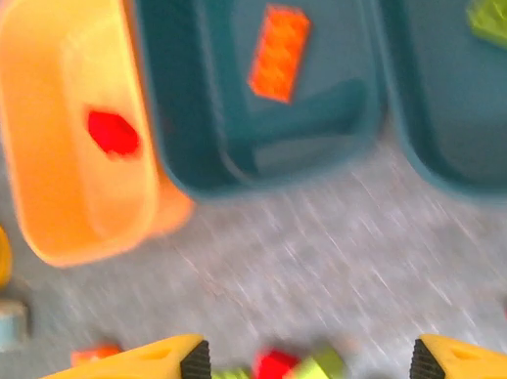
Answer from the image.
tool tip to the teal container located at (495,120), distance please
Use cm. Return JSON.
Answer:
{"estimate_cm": 21.3}
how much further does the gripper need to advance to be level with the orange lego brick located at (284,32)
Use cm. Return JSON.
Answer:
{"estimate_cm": 25.1}
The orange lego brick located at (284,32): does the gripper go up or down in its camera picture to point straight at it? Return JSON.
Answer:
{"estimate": "up"}
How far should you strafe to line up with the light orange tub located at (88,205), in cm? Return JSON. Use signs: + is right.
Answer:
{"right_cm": -22.6}
